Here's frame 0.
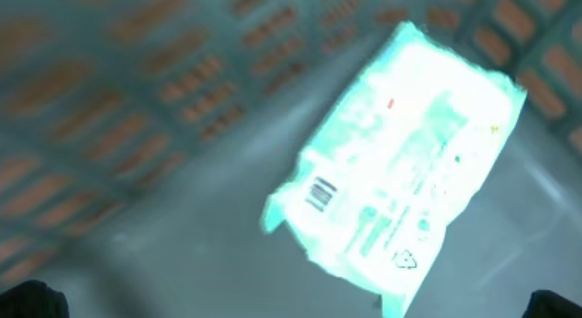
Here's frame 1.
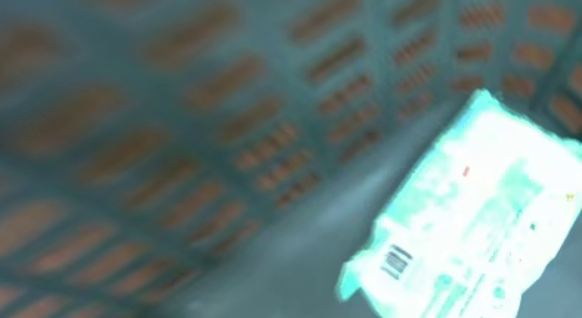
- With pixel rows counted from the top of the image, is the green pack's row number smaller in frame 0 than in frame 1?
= yes
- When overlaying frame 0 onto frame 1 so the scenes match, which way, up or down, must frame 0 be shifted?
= down
